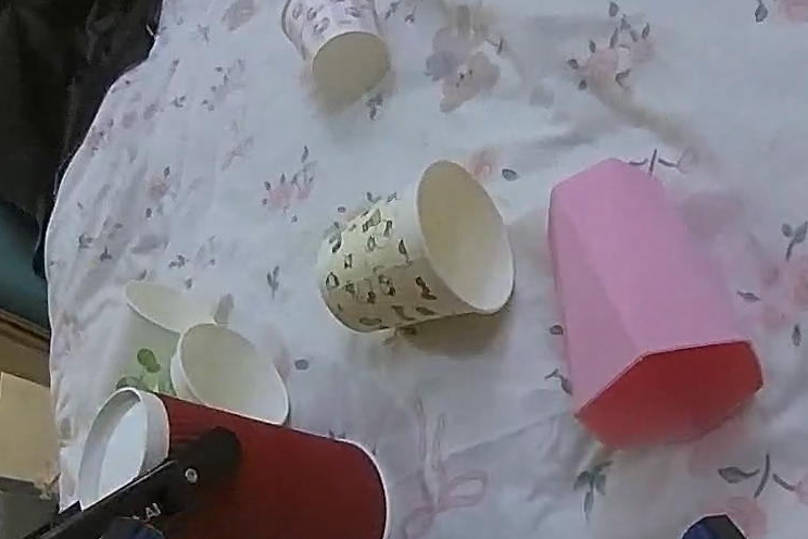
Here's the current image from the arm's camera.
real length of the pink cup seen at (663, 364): 4.3 inches
